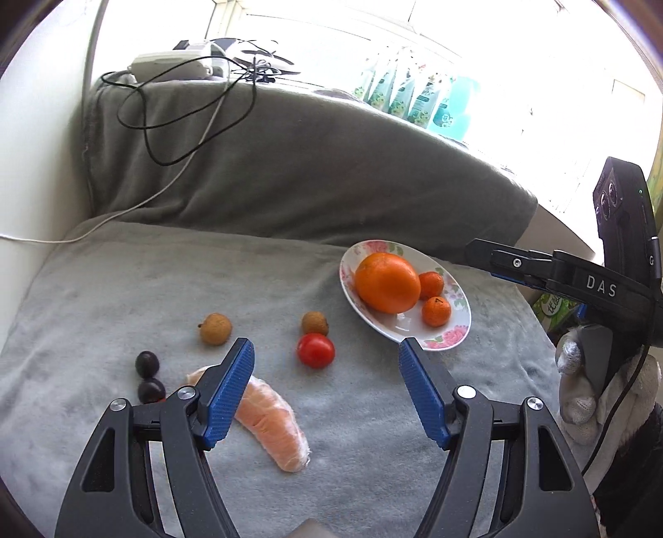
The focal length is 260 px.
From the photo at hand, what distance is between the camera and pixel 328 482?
14.1cm

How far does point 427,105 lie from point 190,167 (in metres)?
0.654

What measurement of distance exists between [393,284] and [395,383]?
0.098 m

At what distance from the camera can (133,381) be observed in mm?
151

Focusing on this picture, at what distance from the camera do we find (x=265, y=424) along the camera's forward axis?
0.512 feet

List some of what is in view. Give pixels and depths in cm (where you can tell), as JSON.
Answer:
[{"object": "red tomato", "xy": [316, 351], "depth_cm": 20.7}, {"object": "plate", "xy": [448, 339], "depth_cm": 25.3}, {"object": "grey blanket", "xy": [124, 298], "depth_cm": 19.8}, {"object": "film-wrapped orange carrot", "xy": [274, 422]}]

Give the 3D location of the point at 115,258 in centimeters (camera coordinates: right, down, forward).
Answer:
(-25.0, -2.1, 22.5)

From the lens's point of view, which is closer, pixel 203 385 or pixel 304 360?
pixel 203 385

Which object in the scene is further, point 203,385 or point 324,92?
point 324,92

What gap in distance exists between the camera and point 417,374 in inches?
3.44

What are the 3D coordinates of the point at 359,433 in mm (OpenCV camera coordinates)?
(27, 129, 179)

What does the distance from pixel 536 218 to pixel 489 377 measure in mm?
432

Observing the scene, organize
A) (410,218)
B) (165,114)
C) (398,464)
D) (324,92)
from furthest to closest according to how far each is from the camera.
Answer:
(410,218) → (324,92) → (165,114) → (398,464)

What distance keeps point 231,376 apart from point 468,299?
0.383 meters

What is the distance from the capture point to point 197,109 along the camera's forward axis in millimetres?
218

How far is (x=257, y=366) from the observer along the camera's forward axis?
0.204 meters

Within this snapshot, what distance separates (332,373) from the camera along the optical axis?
0.713 ft

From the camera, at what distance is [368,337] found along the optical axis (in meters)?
0.259
